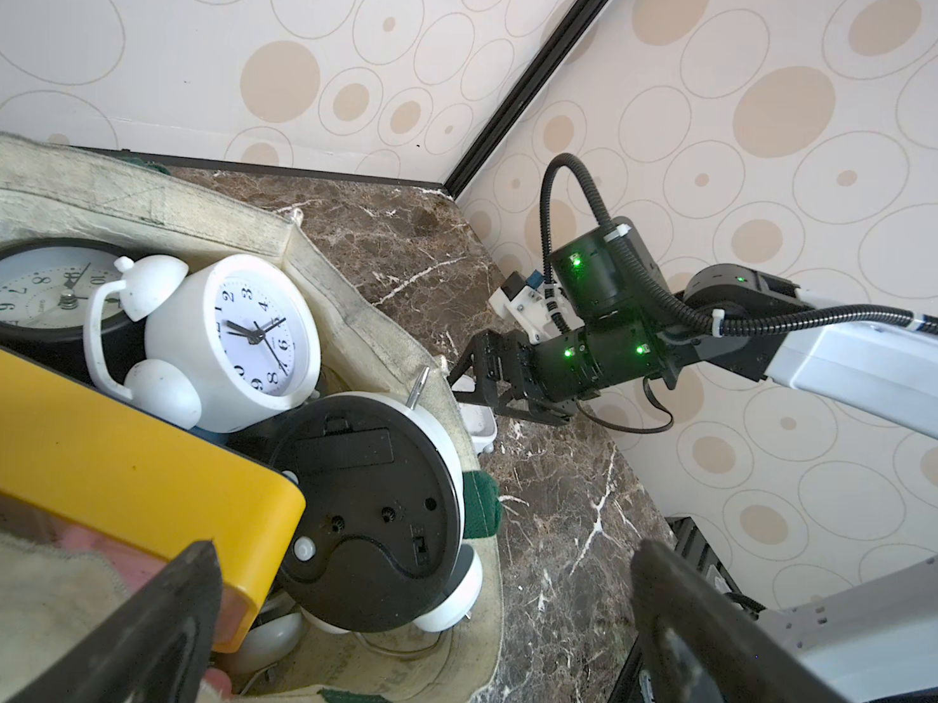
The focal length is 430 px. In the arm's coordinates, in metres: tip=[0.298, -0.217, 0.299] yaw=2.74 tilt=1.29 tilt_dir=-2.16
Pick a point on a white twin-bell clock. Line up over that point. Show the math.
White twin-bell clock: at (245, 332)
Going straight down, the gripper lands at: (183, 691)
Offset right in the image: about -0.046 m, after correcting for the viewing angle (in raw pixels, the point is right of the landing spot)
Offset up in the image: about 0.126 m
Image right, in the arm's axes = (cos(yaw), sin(yaw)) = (cos(2.74), sin(2.74)) = (-0.920, 0.391)
Image up, in the arm's axes = (-sin(yaw), cos(yaw)) = (-0.391, -0.920)
Move = offset right * image right + offset up * image up = -0.046 * (-0.920, 0.391) + 0.126 * (-0.391, -0.920) = (-0.007, -0.134) m
New position = tip + move = (0.298, -0.217) + (-0.007, -0.134) = (0.291, -0.351) m
Length of the move = sqrt((-0.007)^2 + (-0.134)^2) = 0.134 m
Lined up to begin with (within 0.02 m)? 0.134 >= 0.02, so no
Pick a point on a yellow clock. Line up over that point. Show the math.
Yellow clock: at (87, 459)
Going straight down, the gripper lands at: (183, 691)
Offset right in the image: about -0.081 m
Offset up in the image: about 0.043 m
Image right, in the arm's axes = (cos(yaw), sin(yaw)) = (cos(2.74), sin(2.74)) = (-0.920, 0.391)
Image up, in the arm's axes = (-sin(yaw), cos(yaw)) = (-0.391, -0.920)
Move = offset right * image right + offset up * image up = -0.081 * (-0.920, 0.391) + 0.043 * (-0.391, -0.920) = (0.058, -0.071) m
New position = tip + move = (0.298, -0.217) + (0.058, -0.071) = (0.356, -0.288) m
Length of the move = sqrt(0.058^2 + (-0.071)^2) = 0.092 m
Lined up to begin with (within 0.02 m)? 0.092 >= 0.02, so no
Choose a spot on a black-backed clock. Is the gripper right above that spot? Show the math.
Black-backed clock: at (369, 503)
Going straight down, the gripper lands at: (183, 691)
Offset right in the image: about 0.038 m
Offset up in the image: about 0.061 m
Image right, in the arm's axes = (cos(yaw), sin(yaw)) = (cos(2.74), sin(2.74)) = (-0.920, 0.391)
Image up, in the arm's axes = (-sin(yaw), cos(yaw)) = (-0.391, -0.920)
Move = offset right * image right + offset up * image up = 0.038 * (-0.920, 0.391) + 0.061 * (-0.391, -0.920) = (-0.059, -0.041) m
New position = tip + move = (0.298, -0.217) + (-0.059, -0.041) = (0.239, -0.258) m
Length of the move = sqrt((-0.059)^2 + (-0.041)^2) = 0.072 m
Lined up (within 0.02 m)? 0.072 >= 0.02, so no
